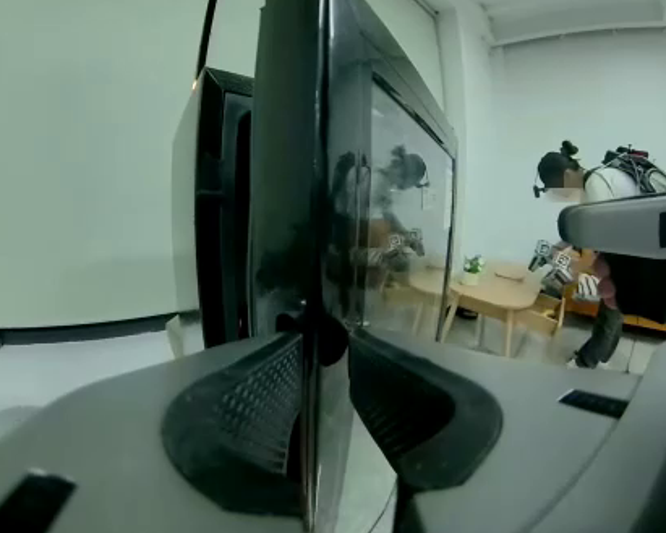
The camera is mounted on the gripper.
(1) How far into the scene is the spot at pixel 512,216, counting from the camera?
A. 479.3cm
B. 219.6cm
Solution: B. 219.6cm
(2) What distance is there between the spot at pixel 320,133 and the spot at pixel 245,20?
A. 108.9cm
B. 59.0cm
Solution: A. 108.9cm
(3) Which one is deeper in the image, the spot at pixel 457,68 or the spot at pixel 273,224?
A. the spot at pixel 457,68
B. the spot at pixel 273,224
Solution: A. the spot at pixel 457,68
(4) Depth reading at the spot at pixel 130,285?
A. 97.6cm
B. 68.1cm
Solution: B. 68.1cm
(5) Estimate, in the real 3D scene, the distance from the spot at pixel 512,216 to the spot at pixel 457,68.
A. 156.7cm
B. 241.6cm
C. 101.7cm
D. 372.4cm
Solution: A. 156.7cm
(6) Length of the straight line joining the spot at pixel 273,224 and the spot at pixel 461,72?
A. 122.7cm
B. 217.5cm
Solution: B. 217.5cm
(7) Would you say the spot at pixel 245,20 is behind the spot at pixel 320,133, depth-wise, from the camera's view?
A. No
B. Yes
Solution: B. Yes
